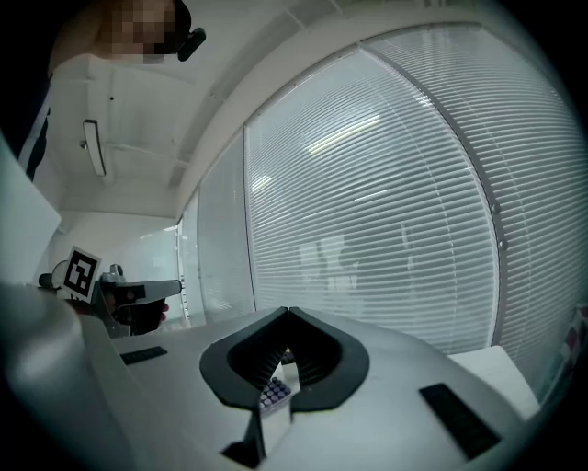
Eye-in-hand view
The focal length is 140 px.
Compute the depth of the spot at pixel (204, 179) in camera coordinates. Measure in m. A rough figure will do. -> About 1.4 m
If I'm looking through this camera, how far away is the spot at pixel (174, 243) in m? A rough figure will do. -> About 2.3 m
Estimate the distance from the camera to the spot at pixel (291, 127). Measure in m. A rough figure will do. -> About 0.6 m
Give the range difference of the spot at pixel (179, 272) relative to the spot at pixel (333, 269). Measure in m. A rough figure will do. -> About 1.6 m
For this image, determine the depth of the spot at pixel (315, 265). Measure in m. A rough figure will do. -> About 0.5 m
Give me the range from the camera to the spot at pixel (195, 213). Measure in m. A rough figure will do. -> About 1.5 m
